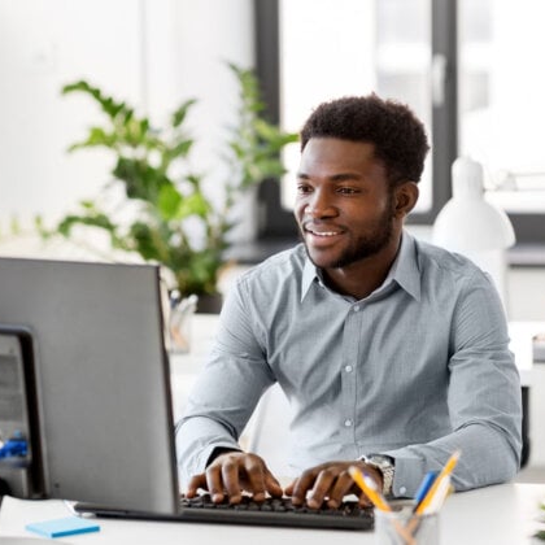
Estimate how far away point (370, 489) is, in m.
3.148
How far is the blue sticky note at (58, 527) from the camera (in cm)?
342.7
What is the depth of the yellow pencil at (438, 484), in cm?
316.2
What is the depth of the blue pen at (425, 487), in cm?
316.5
